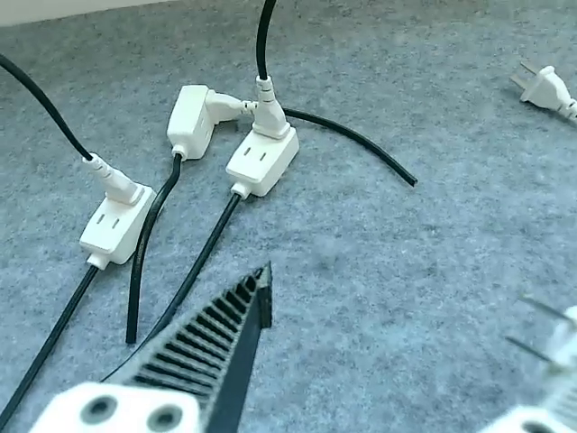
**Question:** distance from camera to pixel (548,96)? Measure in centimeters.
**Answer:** Looks like 26.2 cm.

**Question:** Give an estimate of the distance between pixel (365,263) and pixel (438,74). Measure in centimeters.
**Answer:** Somewhere around 16.4 cm.

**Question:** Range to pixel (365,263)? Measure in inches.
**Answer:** Maybe 8.8 in.

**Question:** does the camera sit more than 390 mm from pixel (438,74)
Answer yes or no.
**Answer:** no

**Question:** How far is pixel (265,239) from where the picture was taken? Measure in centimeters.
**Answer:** Close to 24.1 cm.

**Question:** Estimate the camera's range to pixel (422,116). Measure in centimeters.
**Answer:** Maybe 27.8 cm.

